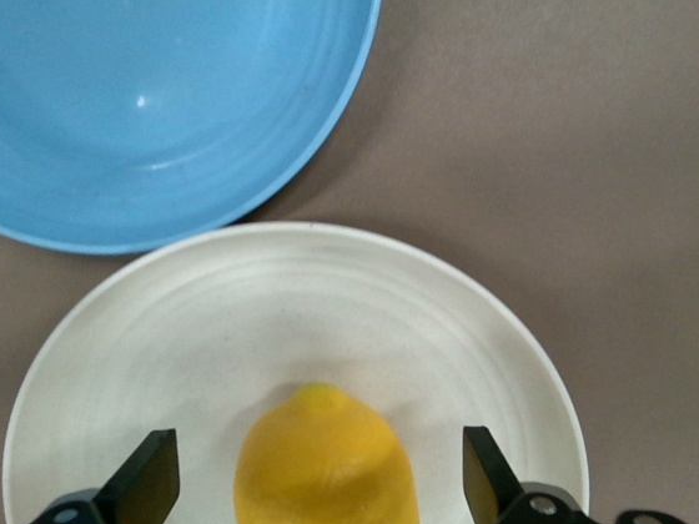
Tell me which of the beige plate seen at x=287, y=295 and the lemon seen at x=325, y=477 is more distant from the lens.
the beige plate
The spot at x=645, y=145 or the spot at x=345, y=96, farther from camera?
the spot at x=645, y=145
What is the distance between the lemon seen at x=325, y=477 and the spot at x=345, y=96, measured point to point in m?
0.127 m
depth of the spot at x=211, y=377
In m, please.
0.200 m
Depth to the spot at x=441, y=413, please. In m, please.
0.198 m
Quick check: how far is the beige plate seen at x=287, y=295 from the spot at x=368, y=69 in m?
0.093 m
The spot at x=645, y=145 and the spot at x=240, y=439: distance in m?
0.206 m
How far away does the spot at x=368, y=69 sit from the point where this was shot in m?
0.185 m
